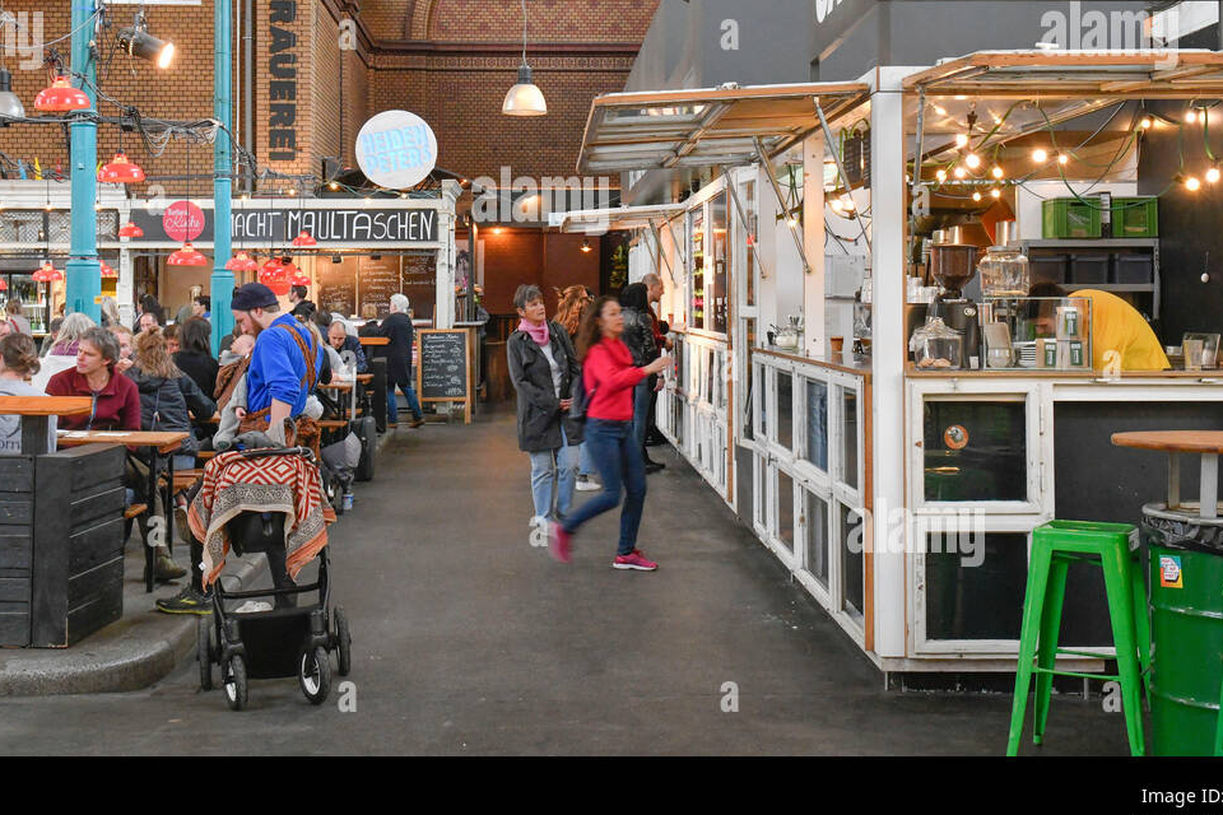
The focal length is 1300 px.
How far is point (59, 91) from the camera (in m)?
8.79
